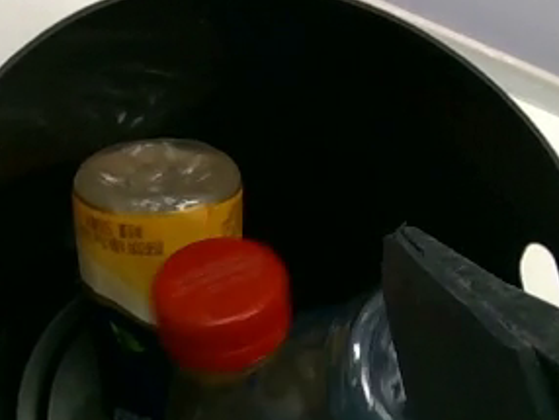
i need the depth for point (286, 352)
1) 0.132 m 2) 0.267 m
2

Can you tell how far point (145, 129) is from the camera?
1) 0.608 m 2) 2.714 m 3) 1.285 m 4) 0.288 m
4

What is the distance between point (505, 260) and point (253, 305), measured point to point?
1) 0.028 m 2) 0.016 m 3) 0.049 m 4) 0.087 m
4

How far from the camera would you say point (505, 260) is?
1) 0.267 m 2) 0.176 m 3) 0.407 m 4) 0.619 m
1

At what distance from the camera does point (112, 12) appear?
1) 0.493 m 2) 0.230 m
2

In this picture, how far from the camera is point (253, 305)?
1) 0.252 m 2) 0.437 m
1

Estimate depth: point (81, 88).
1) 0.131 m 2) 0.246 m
2

